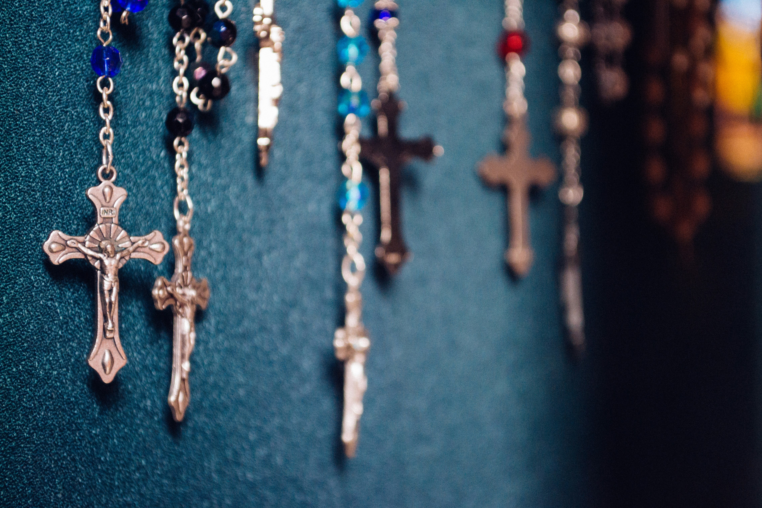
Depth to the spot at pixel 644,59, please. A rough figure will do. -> Roughly 31 cm.
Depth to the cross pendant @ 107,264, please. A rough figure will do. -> Roughly 21 cm.
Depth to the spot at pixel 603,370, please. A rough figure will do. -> Roughly 30 cm.
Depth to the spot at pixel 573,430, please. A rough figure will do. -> Roughly 29 cm.
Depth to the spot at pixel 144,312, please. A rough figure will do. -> Roughly 22 cm.
